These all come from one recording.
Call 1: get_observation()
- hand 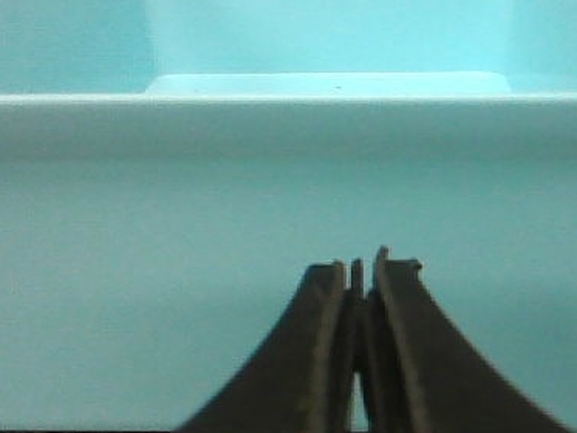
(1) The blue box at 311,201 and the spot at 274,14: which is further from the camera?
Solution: the spot at 274,14
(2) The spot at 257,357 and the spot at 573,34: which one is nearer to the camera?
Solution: the spot at 257,357
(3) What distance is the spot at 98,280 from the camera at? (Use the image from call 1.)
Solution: 18.7 centimetres
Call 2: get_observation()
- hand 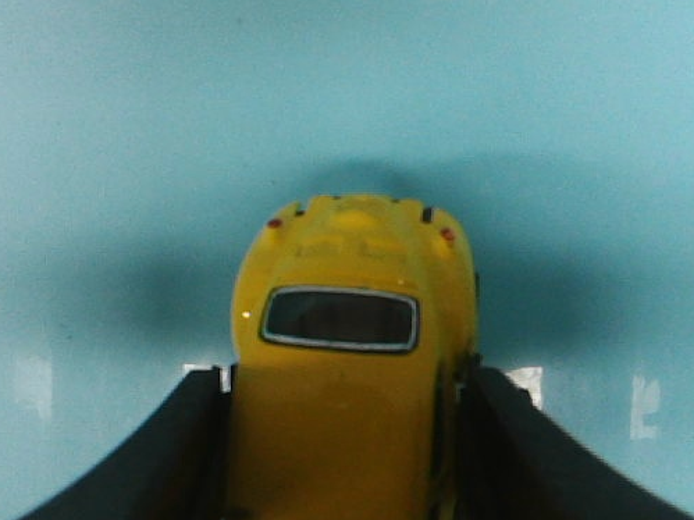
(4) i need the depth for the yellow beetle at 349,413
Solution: 10.8 centimetres
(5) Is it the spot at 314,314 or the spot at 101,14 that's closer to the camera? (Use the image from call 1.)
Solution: the spot at 314,314
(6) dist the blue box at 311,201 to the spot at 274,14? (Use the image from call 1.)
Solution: 31.0 centimetres
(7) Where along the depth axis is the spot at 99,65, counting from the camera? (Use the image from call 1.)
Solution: 39.1 centimetres
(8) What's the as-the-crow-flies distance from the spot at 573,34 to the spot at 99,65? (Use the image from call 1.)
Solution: 23.1 centimetres
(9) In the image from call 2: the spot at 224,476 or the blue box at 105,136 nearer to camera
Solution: the spot at 224,476
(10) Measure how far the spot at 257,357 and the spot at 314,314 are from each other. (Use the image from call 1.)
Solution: 1.5 centimetres
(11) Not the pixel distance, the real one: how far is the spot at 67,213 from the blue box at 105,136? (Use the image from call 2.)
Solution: 2.1 centimetres
